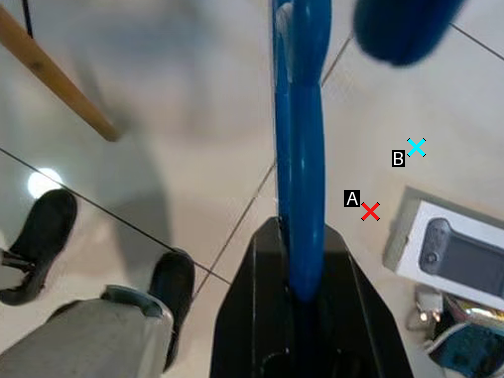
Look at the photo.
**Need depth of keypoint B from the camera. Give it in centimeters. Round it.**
65 centimeters

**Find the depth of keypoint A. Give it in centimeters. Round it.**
64 centimeters

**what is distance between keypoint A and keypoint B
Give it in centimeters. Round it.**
13 centimeters

